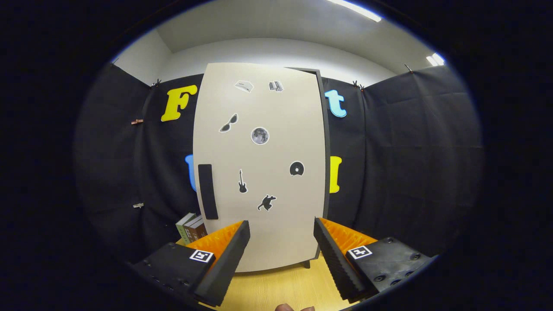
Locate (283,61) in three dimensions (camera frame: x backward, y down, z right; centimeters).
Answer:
(-93.2, -99.3, 3.3)

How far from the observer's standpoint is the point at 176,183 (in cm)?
76.7

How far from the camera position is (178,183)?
0.772 meters

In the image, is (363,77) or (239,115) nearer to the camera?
(239,115)

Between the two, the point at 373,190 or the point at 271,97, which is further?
the point at 373,190

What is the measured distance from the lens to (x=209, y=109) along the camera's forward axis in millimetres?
286

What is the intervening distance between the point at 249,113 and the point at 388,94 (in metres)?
1.104

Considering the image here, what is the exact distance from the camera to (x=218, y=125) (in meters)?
0.298

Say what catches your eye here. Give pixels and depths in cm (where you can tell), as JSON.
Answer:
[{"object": "tall beige cabinet door", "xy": [259, 164], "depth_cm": 34.0}, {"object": "light wooden table", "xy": [281, 287]}]

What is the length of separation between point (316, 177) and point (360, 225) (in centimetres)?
110.4

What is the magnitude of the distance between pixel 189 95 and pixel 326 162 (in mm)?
1057

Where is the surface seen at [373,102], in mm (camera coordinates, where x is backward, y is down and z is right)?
(-932, -587, 809)

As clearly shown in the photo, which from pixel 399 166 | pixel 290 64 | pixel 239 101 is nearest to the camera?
pixel 239 101

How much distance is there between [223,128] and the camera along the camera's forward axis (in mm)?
303

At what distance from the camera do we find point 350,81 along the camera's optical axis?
1.032 meters

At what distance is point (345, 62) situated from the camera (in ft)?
3.411

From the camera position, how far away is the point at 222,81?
0.949 ft

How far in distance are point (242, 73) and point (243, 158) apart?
0.872 ft
